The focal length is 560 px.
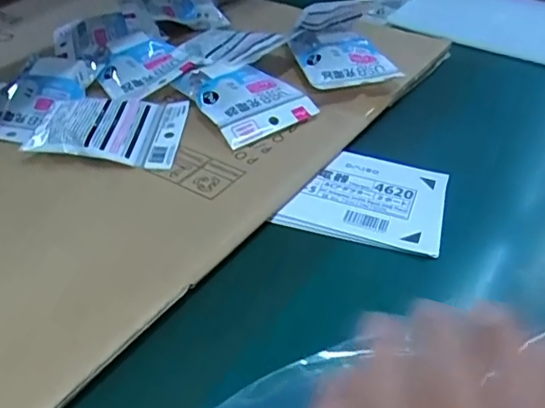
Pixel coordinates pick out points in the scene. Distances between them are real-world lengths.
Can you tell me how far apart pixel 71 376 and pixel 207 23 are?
18.30 inches

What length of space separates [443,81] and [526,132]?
18.8 cm

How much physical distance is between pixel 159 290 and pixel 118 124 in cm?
18.4

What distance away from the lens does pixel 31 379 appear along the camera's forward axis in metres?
0.61

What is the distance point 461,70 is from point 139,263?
1.407 ft

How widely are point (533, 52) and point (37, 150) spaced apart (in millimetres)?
689

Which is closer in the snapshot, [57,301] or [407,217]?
[407,217]

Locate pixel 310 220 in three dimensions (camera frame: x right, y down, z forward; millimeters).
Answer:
(31, 14, 452)

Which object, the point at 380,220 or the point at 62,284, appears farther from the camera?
the point at 62,284

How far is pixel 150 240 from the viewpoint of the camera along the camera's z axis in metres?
0.58

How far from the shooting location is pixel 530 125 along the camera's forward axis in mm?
769

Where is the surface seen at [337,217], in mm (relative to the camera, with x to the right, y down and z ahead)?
(53, 11, 457)

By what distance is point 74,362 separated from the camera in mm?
613

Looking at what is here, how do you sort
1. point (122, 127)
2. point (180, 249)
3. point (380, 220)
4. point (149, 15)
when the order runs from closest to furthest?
point (380, 220) < point (122, 127) < point (180, 249) < point (149, 15)

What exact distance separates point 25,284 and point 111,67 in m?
0.25

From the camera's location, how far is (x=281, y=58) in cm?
67.6

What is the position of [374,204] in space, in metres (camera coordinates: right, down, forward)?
(0.086, 0.001, 0.473)

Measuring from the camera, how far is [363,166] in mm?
511

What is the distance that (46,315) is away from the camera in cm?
60.8

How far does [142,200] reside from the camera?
1.857ft

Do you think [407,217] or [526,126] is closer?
[407,217]

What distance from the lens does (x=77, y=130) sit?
0.49m

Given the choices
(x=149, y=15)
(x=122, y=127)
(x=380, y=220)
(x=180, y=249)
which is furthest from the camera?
(x=149, y=15)
